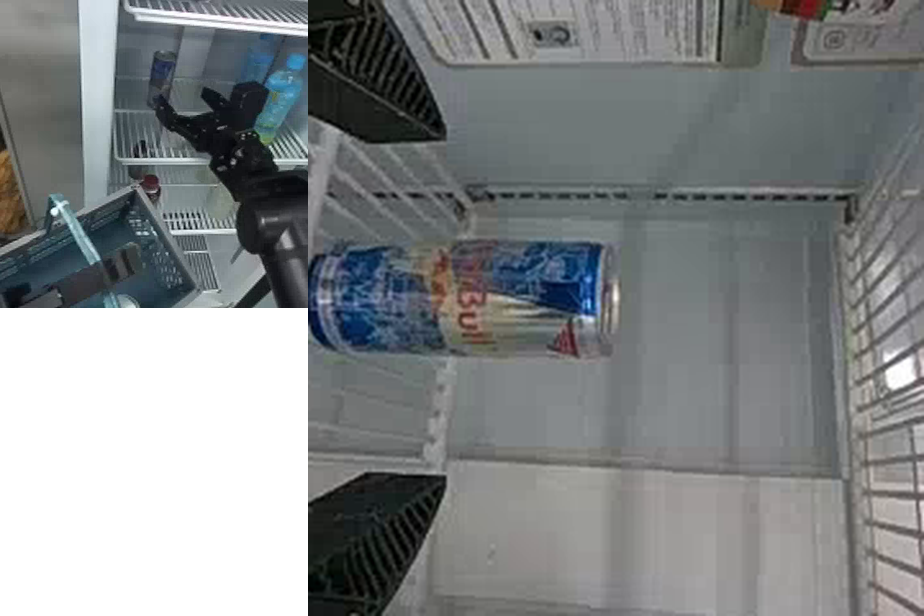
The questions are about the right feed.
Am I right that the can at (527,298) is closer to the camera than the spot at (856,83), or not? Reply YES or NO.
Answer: YES
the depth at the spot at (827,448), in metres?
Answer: 0.370 m
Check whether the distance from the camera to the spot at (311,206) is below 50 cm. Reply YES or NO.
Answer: YES
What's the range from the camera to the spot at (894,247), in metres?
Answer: 0.311 m
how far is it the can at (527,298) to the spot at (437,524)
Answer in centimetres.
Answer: 21.6 cm
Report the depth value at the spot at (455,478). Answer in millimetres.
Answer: 381 mm
